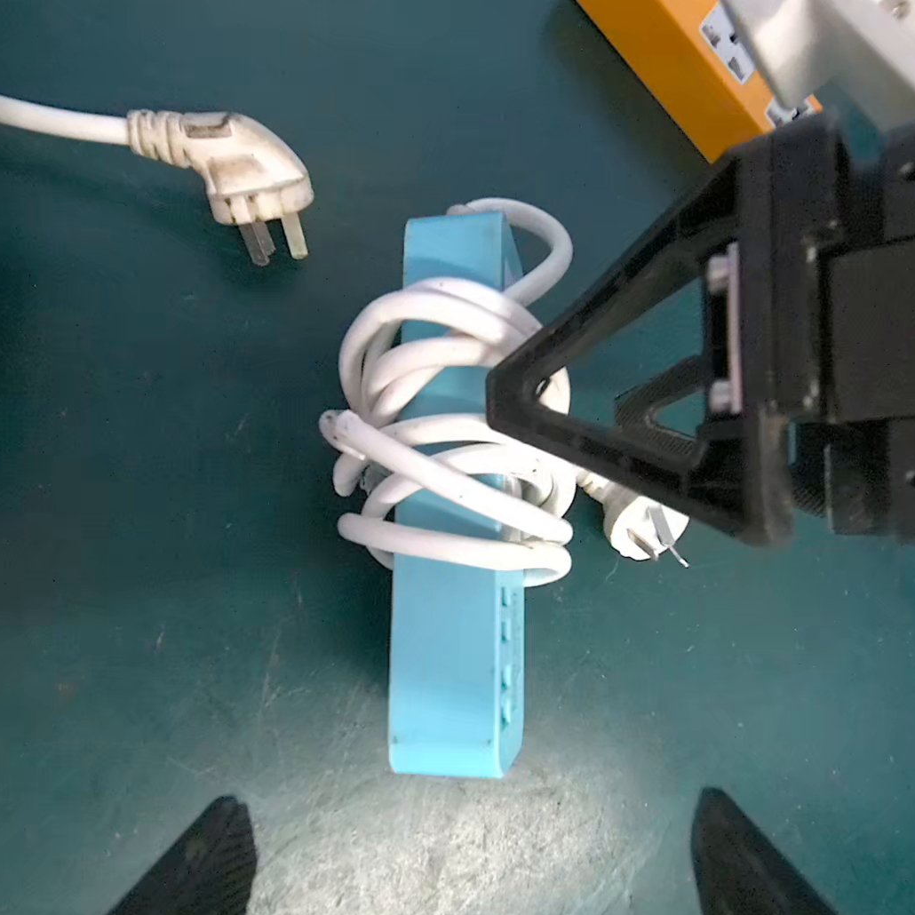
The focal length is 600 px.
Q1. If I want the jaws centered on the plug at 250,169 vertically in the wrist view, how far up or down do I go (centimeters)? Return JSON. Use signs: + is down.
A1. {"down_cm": -8.0}

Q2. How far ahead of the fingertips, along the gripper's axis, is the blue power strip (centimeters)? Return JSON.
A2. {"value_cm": 5.8}

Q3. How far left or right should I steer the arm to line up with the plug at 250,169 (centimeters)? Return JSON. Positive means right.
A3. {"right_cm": -6.8}

